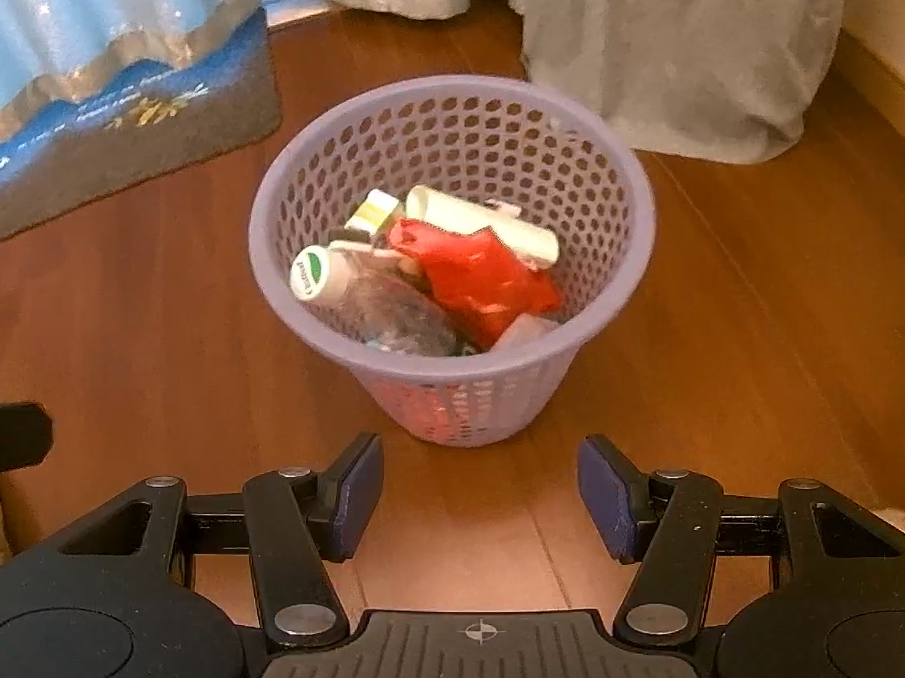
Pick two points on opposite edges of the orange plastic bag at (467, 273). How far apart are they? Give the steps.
Physical size ≈ 5.7 cm
Endpoints: (436, 301), (502, 243)
Apparent size = √((502 − 436)² + (301 − 243)²) = 88 px
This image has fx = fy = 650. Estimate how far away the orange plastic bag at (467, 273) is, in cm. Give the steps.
Depth = focal length × physical size / apparent size = 650 × 5.7 / 88 = 42.1 cm
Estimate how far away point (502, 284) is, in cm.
42.3
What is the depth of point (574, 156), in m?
0.402
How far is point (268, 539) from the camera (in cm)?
8.6
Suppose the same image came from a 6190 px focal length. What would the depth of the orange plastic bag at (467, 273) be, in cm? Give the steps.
Depth = focal length × physical size / apparent size = 6190 × 5.7 / 88 = 400.9 cm
